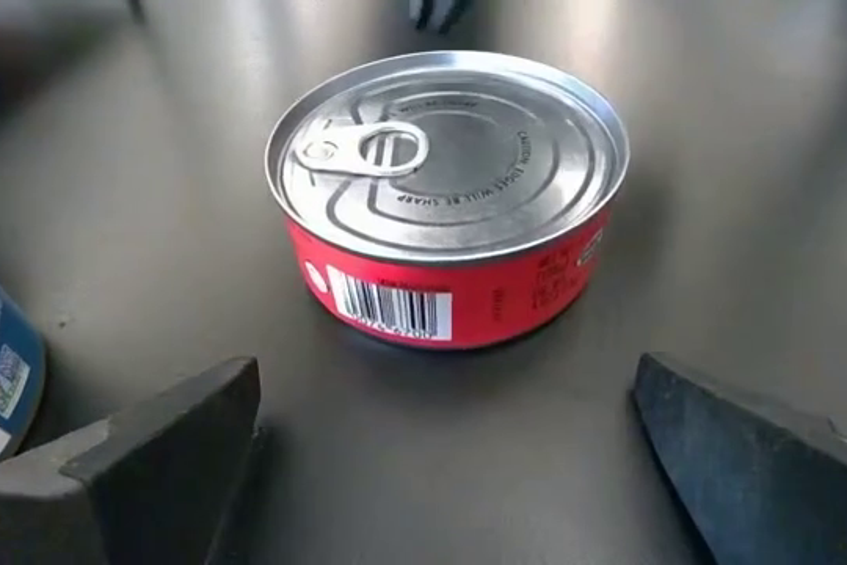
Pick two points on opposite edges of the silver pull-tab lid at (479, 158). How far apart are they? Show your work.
Actual size ≈ 8.4 cm
Endpoints: (265, 158), (628, 158)
Apparent size = 628 - 265 = 363 px
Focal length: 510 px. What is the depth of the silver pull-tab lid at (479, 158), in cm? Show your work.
Depth = focal length × actual size / apparent size = 510 × 8.4 / 363 = 11.8 cm
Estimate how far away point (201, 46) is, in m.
0.24
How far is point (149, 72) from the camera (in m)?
0.22
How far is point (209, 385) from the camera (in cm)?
8.9
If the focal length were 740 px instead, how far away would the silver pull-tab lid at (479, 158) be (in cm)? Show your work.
Depth = focal length × actual size / apparent size = 740 × 8.4 / 363 = 17.1 cm
